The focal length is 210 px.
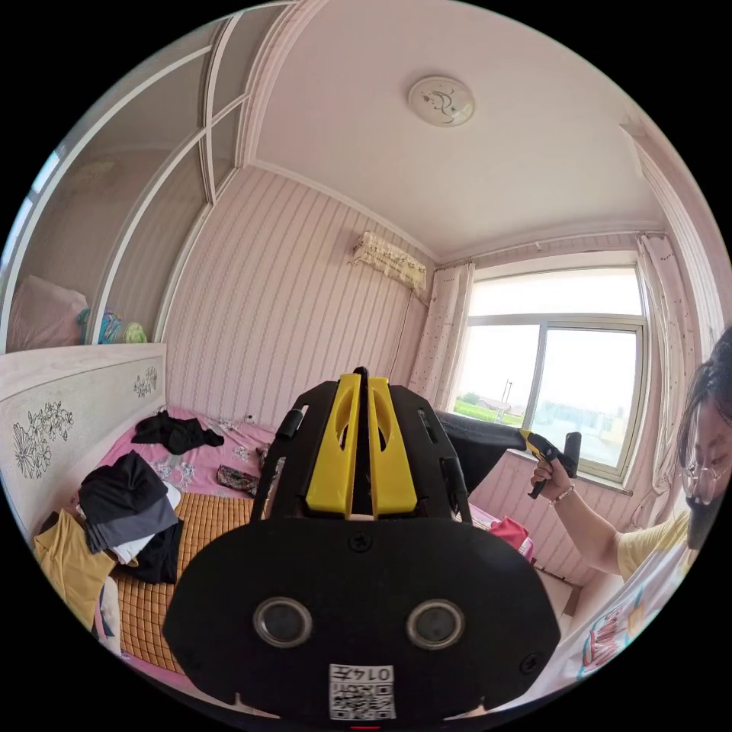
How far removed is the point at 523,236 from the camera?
6.089 ft

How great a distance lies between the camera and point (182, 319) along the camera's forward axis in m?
1.600

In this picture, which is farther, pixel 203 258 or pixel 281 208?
pixel 281 208

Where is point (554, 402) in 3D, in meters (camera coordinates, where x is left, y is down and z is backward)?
(-1.829, 0.299, -1.642)

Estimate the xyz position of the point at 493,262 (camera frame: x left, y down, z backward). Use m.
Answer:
(-1.603, -1.423, -2.292)

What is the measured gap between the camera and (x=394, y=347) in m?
2.886

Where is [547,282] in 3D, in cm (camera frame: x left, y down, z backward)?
(-206.1, -104.8, -185.0)

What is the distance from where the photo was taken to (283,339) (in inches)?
85.43

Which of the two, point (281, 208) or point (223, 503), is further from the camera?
point (281, 208)

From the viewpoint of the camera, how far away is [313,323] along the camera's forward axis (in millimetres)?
2318

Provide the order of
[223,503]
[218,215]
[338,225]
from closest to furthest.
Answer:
[223,503]
[218,215]
[338,225]

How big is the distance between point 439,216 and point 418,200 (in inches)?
14.00

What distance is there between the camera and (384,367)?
2.841 meters

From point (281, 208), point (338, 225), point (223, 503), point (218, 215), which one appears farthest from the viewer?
point (338, 225)

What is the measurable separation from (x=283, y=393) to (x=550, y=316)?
3.056 metres

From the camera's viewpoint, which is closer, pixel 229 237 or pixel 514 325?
pixel 229 237

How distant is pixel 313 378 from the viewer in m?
2.377

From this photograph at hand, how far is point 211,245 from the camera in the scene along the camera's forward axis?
5.306 feet

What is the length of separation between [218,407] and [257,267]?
1515 millimetres

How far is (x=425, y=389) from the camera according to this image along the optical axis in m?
2.784

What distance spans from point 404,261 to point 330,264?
99.4 cm

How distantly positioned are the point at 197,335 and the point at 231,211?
4.600 feet

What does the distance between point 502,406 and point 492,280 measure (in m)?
1.705
